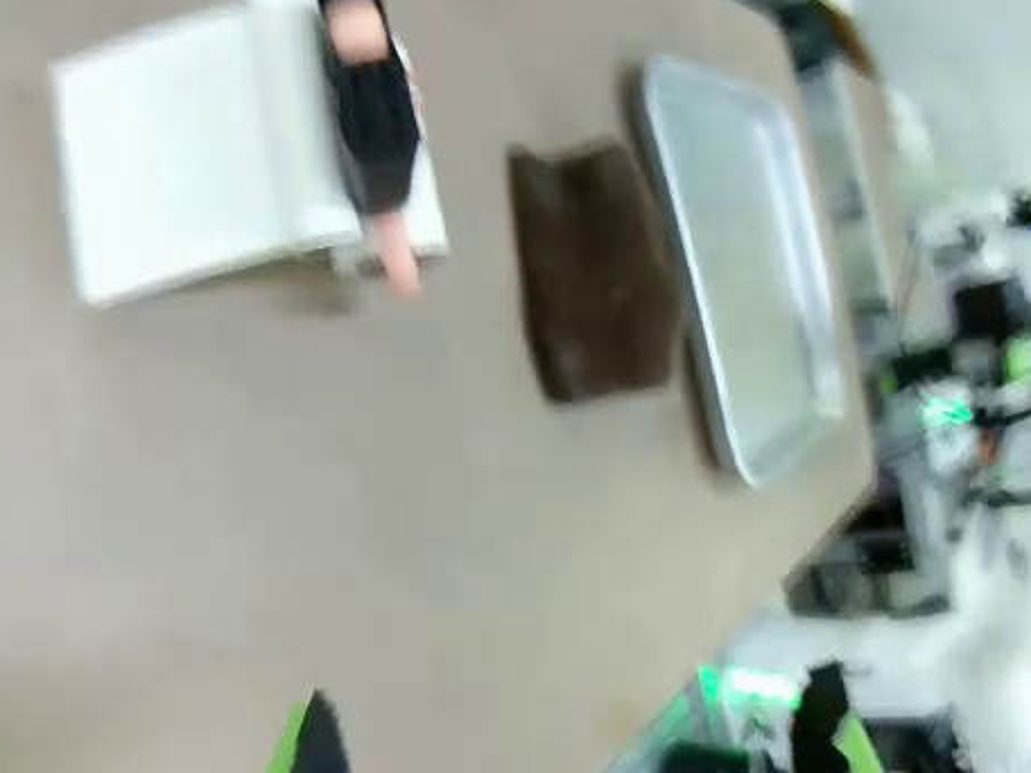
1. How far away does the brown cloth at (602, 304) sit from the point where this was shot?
The camera is 50.7 centimeters from the brown cloth at (602, 304).
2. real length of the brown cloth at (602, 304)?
I make the brown cloth at (602, 304) about 15.8 centimeters.
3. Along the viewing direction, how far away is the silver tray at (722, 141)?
The camera is 71.4 centimeters from the silver tray at (722, 141).
